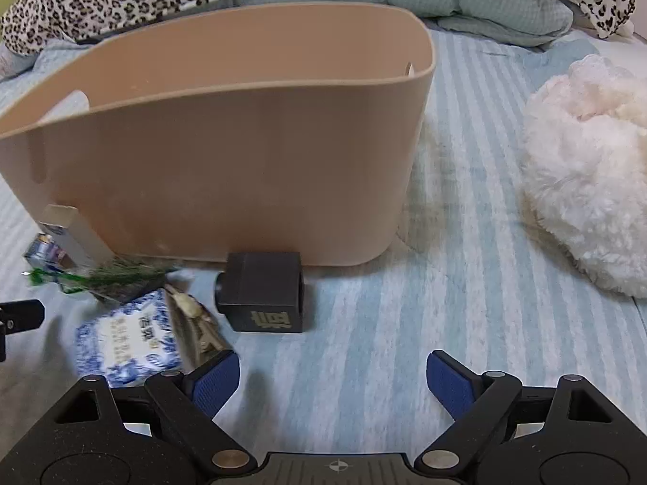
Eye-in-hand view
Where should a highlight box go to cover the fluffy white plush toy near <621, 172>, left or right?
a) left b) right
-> b) right
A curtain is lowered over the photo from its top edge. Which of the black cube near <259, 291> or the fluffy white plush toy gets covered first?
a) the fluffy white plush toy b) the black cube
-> a) the fluffy white plush toy
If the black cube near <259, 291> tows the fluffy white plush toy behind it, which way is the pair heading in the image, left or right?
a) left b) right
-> a) left
